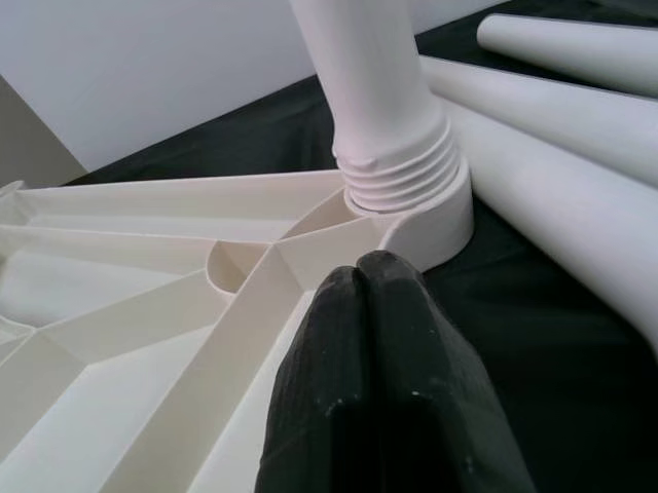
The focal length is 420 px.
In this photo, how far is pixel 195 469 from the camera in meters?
0.141

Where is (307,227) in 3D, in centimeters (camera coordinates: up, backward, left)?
(0.7, -20.2, 1.1)

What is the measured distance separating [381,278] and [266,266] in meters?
0.108

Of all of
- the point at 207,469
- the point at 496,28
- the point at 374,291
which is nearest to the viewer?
the point at 374,291

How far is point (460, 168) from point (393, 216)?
0.133 feet

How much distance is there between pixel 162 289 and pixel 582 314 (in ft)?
0.583

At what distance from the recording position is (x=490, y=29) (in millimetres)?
348

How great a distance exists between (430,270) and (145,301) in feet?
0.447

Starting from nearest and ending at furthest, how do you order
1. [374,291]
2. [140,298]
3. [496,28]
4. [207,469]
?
[374,291]
[207,469]
[140,298]
[496,28]

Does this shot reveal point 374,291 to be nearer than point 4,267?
Yes

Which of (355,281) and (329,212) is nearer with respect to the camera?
(355,281)

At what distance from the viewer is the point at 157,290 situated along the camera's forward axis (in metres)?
0.199

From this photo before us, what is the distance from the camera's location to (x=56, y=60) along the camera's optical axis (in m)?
0.424

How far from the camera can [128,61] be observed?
42.1 cm

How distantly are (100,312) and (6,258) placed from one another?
0.240 m

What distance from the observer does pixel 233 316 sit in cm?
16.4

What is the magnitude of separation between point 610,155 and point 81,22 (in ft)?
1.511

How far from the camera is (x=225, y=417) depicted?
0.152 m

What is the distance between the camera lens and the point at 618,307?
13.9cm

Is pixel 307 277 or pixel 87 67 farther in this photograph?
pixel 87 67

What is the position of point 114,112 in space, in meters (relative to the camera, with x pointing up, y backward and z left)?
(0.139, -0.450, 0.233)

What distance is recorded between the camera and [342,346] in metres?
0.062

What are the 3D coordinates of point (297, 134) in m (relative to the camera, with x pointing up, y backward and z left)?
(0.099, -0.387, 0.030)
